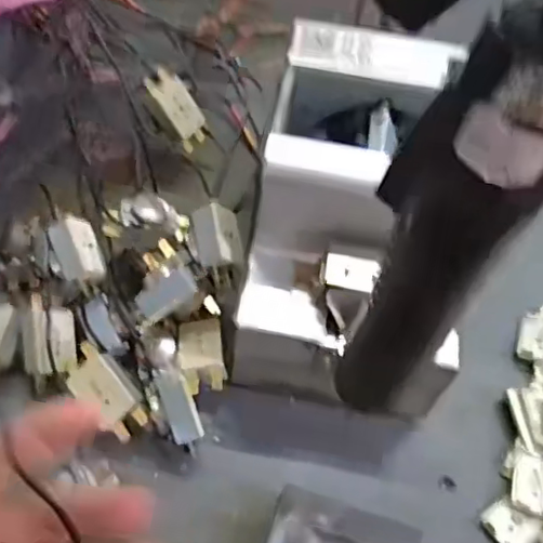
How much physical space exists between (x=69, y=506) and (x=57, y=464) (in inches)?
5.64

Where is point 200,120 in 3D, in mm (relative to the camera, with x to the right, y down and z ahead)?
(-54, -111, 495)

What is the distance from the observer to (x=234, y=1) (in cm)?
58.9

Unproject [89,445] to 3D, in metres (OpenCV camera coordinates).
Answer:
(-0.106, 0.101, 0.376)

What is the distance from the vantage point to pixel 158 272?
407 mm

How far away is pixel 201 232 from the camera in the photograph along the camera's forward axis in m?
0.398

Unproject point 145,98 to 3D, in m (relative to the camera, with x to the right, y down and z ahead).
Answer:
(-0.091, -0.123, 0.475)

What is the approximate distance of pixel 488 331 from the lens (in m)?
0.458

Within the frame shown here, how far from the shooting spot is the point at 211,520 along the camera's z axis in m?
0.374

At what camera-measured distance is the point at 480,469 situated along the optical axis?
0.407 m

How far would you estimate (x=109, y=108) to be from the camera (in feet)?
1.774

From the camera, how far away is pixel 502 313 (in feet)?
1.531

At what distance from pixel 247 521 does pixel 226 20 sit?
1.370 ft

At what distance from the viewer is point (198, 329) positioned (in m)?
0.415

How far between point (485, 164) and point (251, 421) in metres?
0.286

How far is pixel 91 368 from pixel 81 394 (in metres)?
0.017
